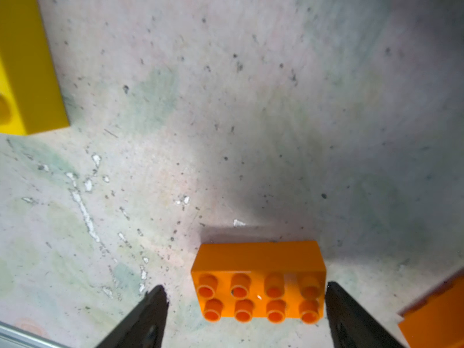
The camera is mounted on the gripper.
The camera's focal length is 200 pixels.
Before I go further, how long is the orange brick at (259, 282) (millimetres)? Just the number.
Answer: 62
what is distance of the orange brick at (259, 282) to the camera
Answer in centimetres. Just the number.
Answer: 9.3
